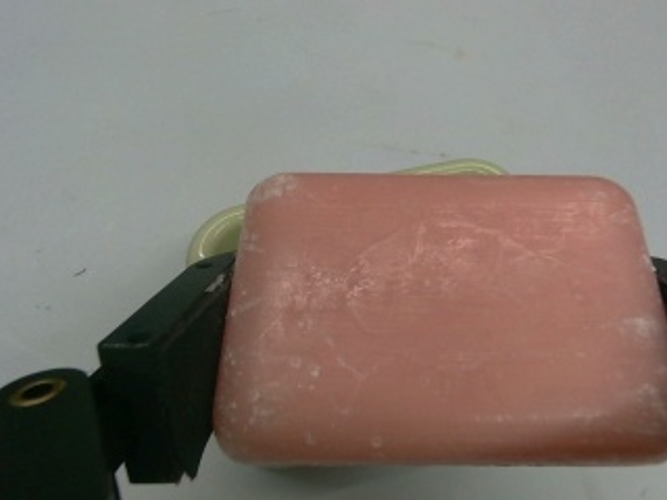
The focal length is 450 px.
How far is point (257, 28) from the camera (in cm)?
24.2
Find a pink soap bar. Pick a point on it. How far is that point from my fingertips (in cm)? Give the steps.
Where the fingertips would meet: at (428, 280), depth ≈ 11.4 cm
Pink soap bar: at (447, 336), depth ≈ 7.3 cm
Forward = object depth − fingertip depth = 7.3 − 11.4 = -4.1 cm
Right of the fingertips ≈ 0.0 cm
Down from the fingertips ≈ 0.6 cm
Distance = √(forward² + right² + down²) = √((-4.1)² + 0.0² + 0.6²) = 4.1 cm
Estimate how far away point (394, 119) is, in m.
0.222
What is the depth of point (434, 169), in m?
0.171
